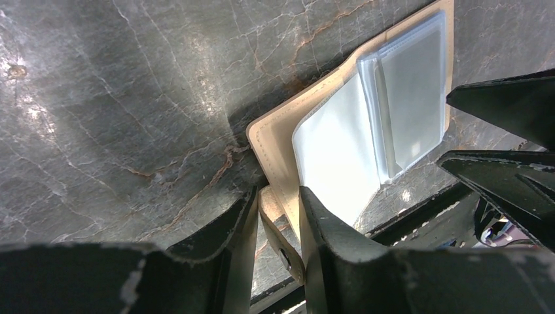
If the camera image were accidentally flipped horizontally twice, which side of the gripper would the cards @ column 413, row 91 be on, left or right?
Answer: right
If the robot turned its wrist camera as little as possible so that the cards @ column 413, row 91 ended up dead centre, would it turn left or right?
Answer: right
